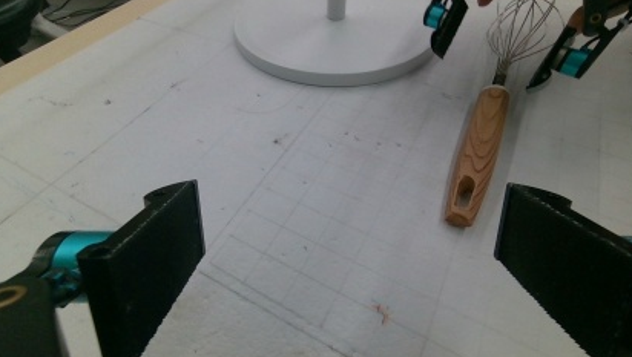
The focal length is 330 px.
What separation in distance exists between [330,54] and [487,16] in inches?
7.88

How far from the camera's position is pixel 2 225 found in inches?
8.17

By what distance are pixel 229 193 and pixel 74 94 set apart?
0.623 ft

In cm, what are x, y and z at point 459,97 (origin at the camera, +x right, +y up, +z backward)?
(12.0, 6.8, -27.9)

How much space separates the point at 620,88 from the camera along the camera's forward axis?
28.4cm

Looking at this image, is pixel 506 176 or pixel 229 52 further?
pixel 229 52

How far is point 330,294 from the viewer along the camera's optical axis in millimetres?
178

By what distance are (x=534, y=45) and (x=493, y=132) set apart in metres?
0.18

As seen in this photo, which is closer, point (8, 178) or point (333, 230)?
point (333, 230)

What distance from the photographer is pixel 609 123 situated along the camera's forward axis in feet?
0.84

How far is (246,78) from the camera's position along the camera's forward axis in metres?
0.30

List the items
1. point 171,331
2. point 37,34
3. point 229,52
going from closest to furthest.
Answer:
point 171,331
point 229,52
point 37,34

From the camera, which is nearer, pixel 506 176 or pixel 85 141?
pixel 506 176

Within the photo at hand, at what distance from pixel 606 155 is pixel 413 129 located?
0.14 m

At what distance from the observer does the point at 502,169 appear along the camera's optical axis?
230 mm

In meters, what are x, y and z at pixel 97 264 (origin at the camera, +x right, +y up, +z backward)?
(-0.039, -0.015, -0.058)

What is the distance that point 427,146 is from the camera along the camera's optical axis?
24.4 centimetres

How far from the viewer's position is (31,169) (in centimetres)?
23.7

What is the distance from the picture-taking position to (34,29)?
4.619 feet

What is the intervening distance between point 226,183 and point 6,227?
137 millimetres

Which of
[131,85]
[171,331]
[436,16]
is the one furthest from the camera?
[131,85]

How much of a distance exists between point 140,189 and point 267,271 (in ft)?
0.36

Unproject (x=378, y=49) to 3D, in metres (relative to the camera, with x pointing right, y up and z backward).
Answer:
(0.057, 0.118, -0.305)
